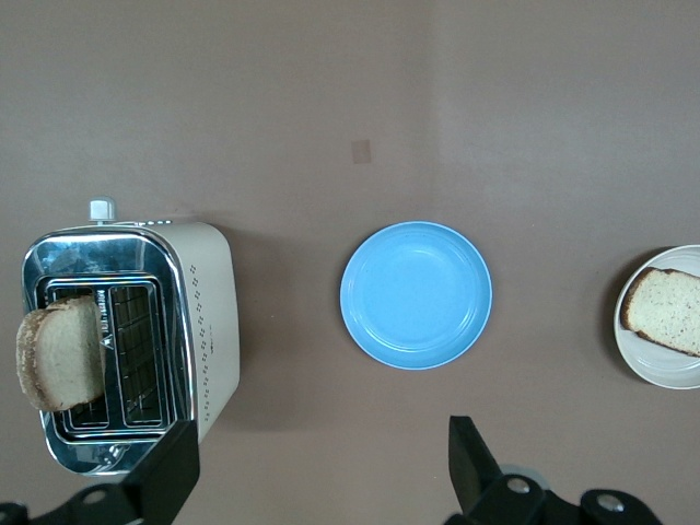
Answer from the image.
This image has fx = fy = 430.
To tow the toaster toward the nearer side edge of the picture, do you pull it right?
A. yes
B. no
B
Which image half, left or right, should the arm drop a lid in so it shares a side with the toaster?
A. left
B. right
A
